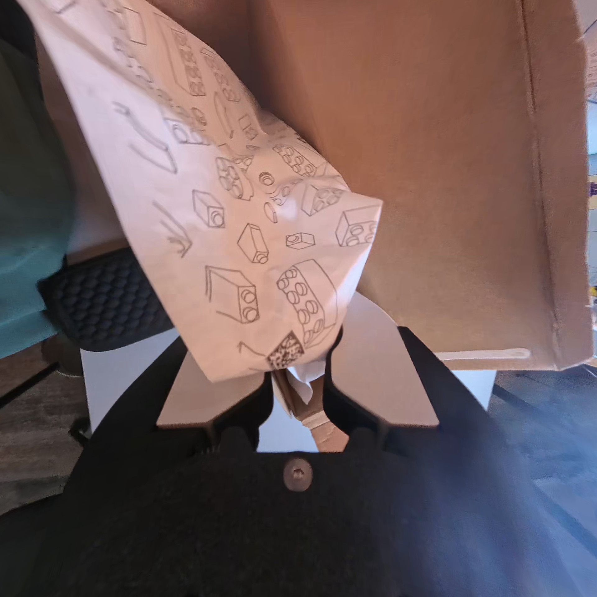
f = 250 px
The range from the camera to pixel 120,166 is 2.4 in.
From the lens, pixel 502,240 is about 3.4 in away.
In this image, the depth of pixel 187,340 is roughly 2.6 in.
